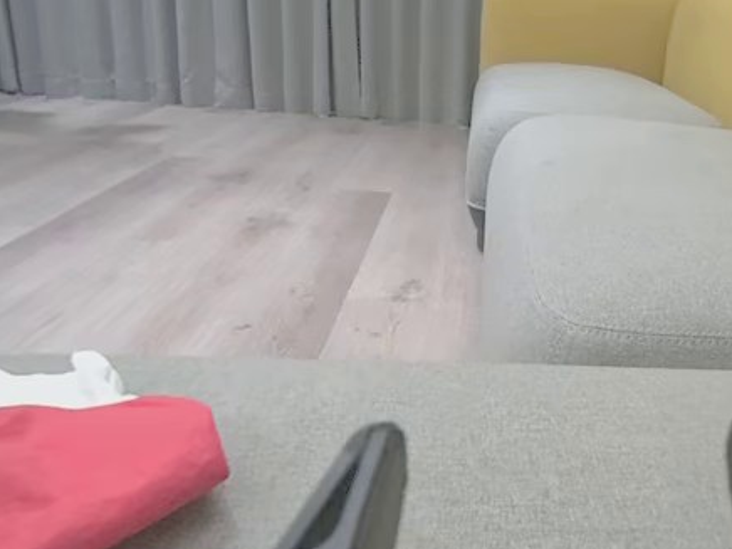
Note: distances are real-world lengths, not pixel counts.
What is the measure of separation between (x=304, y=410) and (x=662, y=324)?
342 millimetres

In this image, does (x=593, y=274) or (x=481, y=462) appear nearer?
(x=481, y=462)

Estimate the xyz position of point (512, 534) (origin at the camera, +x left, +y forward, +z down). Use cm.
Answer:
(-5.2, 28.5, 9.4)

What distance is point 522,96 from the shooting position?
196.7 centimetres

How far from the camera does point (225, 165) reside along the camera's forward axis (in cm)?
270.5

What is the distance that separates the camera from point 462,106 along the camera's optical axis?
12.096 ft

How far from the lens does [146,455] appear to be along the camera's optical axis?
0.966 feet

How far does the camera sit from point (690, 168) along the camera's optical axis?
103.7 cm

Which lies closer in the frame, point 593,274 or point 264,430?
point 264,430

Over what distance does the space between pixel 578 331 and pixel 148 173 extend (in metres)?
2.112

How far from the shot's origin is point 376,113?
3761 mm

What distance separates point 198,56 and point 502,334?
3303 mm

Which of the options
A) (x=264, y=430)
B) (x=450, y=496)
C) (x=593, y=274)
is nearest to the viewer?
(x=450, y=496)

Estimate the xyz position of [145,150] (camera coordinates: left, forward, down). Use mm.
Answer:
(673, 2895, -382)

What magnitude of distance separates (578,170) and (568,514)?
0.825m

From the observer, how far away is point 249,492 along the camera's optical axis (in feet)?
1.063

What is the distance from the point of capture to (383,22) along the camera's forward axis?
3644 millimetres

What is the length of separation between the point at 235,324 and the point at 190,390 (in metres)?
1.077

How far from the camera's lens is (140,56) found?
3.821 meters

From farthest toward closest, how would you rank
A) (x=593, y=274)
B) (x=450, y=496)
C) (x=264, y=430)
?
(x=593, y=274)
(x=264, y=430)
(x=450, y=496)

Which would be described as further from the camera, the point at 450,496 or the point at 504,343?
the point at 504,343

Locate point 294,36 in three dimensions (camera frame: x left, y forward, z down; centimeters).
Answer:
(26.7, 370.9, -97.9)

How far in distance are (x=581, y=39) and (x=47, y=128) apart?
184.6 cm
